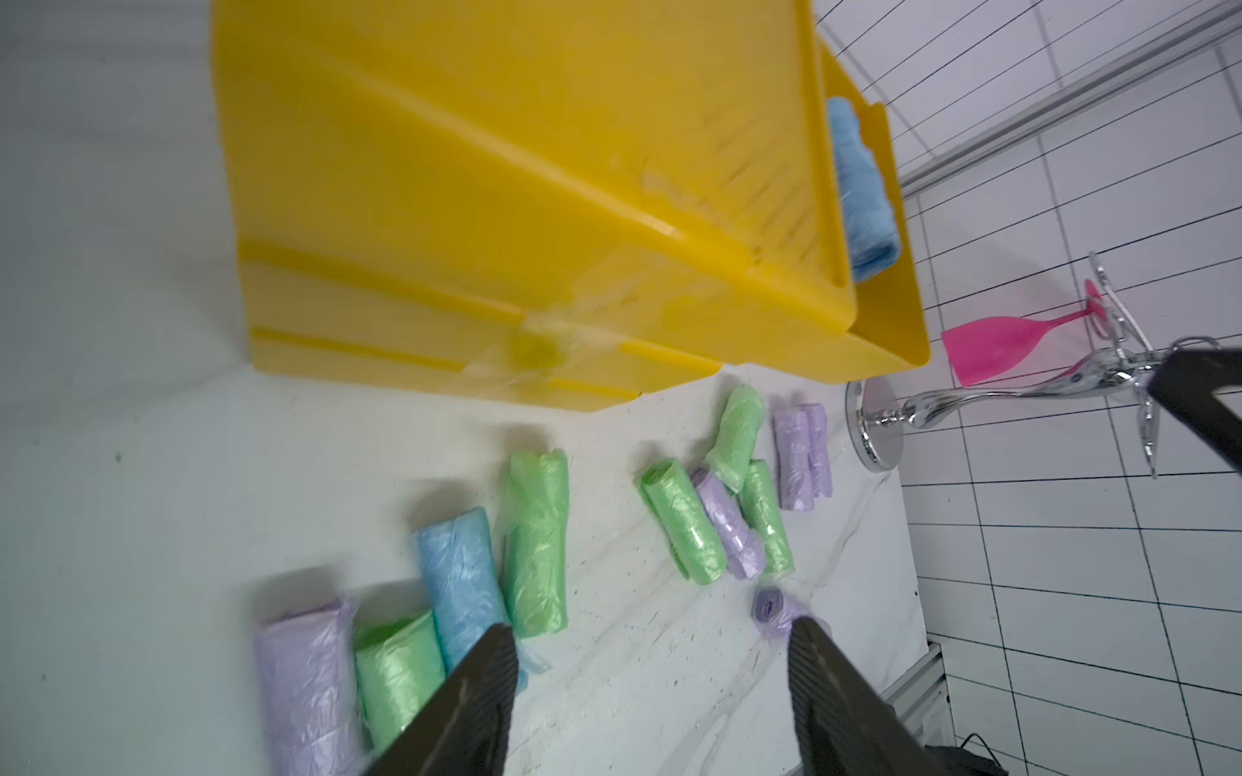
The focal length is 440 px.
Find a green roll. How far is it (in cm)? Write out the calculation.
Location: (537, 489)
Opposite edges: (506, 543), (565, 543)
Size in the image = 565 − 506 = 59 px
Actual size ≈ 3.7 cm
Depth = focal length × actual size / size in the image = 440 × 3.7 / 59 = 27.6 cm
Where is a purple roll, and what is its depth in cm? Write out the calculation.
Location: (744, 542)
Opposite edges: (711, 472), (754, 576)
Size in the image = √((754 − 711)² + (576 − 472)²) = 113 px
Actual size ≈ 10.1 cm
Depth = focal length × actual size / size in the image = 440 × 10.1 / 113 = 39.3 cm
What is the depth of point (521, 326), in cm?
17.2
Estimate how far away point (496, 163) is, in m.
0.090
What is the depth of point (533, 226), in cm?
10.9
